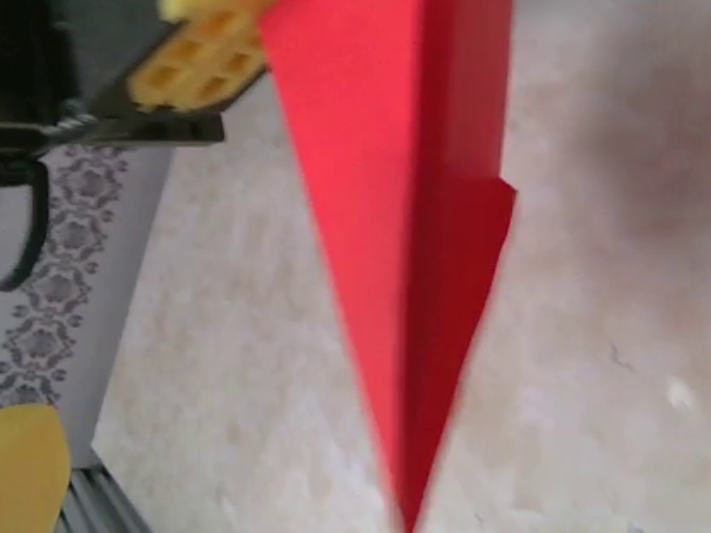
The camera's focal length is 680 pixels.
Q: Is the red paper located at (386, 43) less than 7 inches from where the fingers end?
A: Yes.
